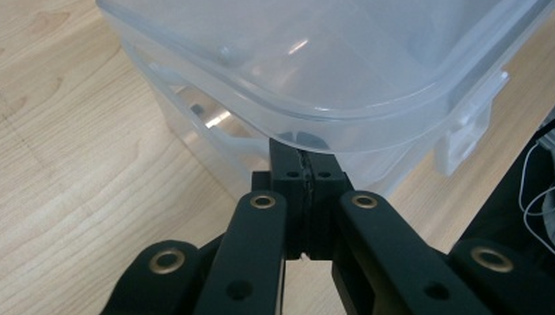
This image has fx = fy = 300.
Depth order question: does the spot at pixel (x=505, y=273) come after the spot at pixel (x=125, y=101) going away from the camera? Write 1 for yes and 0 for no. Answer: 0
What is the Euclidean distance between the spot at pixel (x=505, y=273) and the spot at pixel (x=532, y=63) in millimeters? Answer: About 426mm apart.
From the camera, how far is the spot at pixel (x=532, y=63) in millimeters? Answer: It's about 359mm away.
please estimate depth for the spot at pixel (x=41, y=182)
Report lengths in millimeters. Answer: Looks like 231mm.
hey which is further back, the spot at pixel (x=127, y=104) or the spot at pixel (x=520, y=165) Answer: The spot at pixel (x=520, y=165) is deeper.
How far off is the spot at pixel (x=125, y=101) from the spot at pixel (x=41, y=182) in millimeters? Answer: It's about 94mm.
